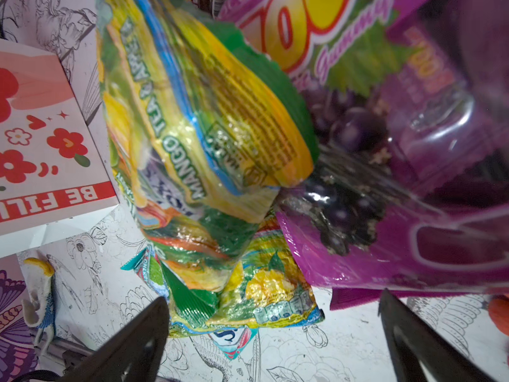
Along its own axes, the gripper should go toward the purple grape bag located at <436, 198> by five centimetres right and five centimetres up.
